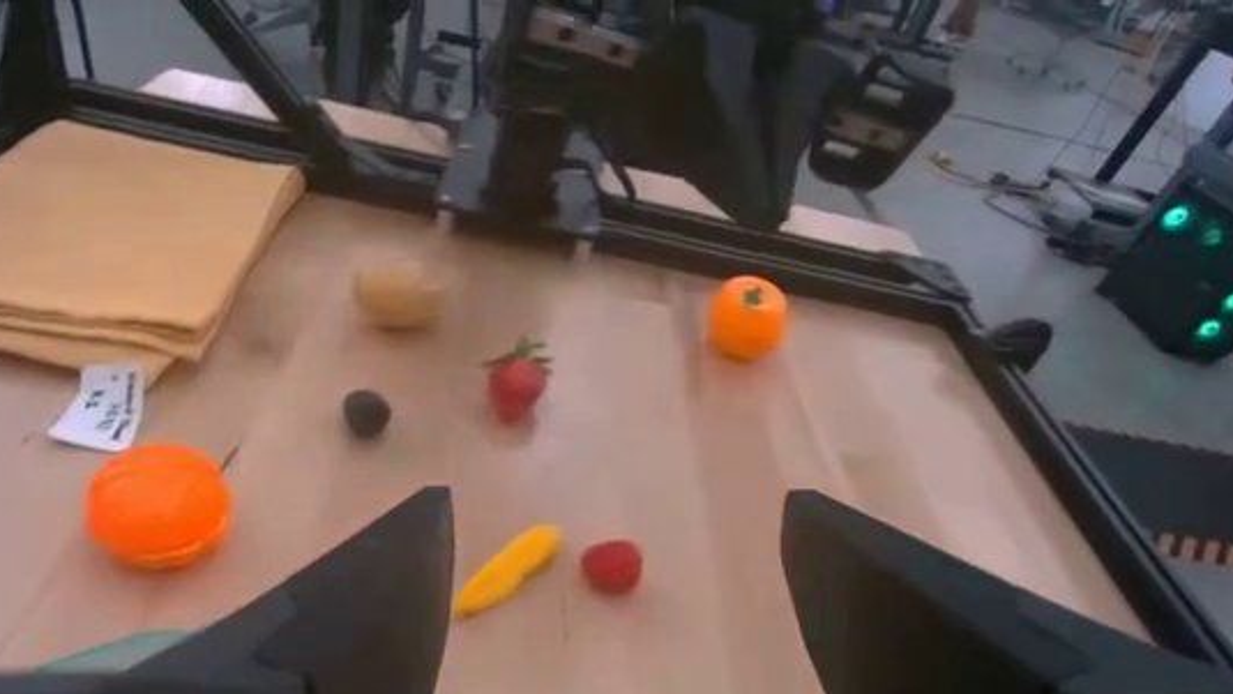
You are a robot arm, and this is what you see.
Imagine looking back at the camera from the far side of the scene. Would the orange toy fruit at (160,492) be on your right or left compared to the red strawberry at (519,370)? Right.
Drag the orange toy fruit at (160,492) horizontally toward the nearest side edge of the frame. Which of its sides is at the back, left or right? Right.
